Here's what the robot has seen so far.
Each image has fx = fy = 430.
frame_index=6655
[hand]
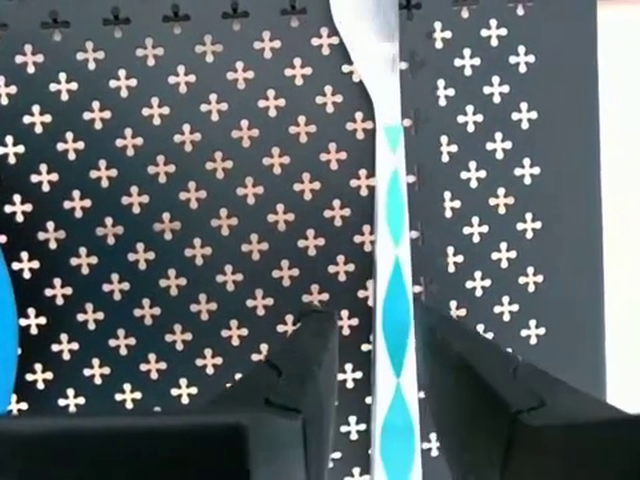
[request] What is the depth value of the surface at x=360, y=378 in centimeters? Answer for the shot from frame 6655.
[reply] 12.4 cm
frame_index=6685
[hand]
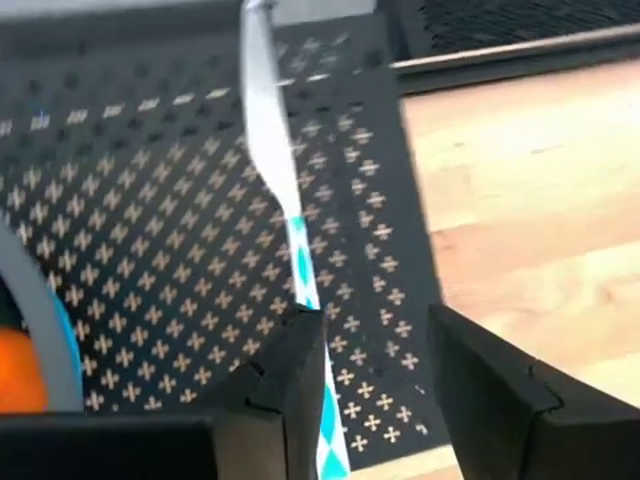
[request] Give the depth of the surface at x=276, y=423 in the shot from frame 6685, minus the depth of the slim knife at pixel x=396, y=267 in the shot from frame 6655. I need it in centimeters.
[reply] -6.1 cm
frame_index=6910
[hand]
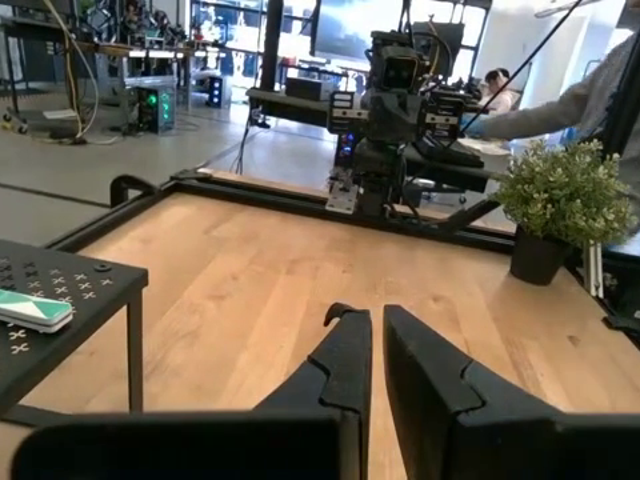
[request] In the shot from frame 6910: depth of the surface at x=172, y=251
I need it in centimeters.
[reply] 58.9 cm
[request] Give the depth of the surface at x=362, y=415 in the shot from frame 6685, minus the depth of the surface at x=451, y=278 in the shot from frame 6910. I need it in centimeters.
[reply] -44.0 cm
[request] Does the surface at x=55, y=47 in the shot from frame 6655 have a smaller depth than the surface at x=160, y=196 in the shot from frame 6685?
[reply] Yes
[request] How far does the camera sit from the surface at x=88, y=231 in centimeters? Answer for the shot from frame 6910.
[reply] 57.6 cm
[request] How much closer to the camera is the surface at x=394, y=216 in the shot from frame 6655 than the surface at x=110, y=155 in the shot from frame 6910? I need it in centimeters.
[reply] 376.1 cm
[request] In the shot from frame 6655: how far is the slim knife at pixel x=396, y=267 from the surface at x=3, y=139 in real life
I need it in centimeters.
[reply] 10.9 cm
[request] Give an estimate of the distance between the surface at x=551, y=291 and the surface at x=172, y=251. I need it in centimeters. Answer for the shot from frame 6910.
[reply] 56.0 cm
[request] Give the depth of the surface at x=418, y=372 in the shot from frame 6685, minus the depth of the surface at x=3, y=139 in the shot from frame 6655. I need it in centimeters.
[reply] 8.9 cm
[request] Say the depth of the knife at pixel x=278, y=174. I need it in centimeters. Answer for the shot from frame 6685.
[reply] 20.0 cm
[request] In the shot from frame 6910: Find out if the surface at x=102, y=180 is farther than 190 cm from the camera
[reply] Yes
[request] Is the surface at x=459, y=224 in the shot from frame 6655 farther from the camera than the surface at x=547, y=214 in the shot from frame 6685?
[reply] No
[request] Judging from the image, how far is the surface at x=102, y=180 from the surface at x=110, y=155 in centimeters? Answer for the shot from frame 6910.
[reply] 69.3 cm
